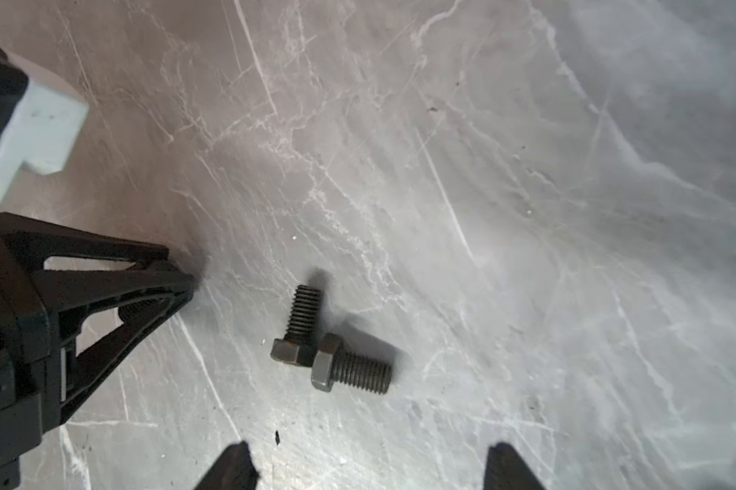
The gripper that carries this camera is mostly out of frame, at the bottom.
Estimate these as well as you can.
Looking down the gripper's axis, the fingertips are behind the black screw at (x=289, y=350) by 9.6 centimetres.
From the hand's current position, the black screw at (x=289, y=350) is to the left.
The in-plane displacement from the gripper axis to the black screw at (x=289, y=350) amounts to 3.4 centimetres to the left and 5.9 centimetres down.
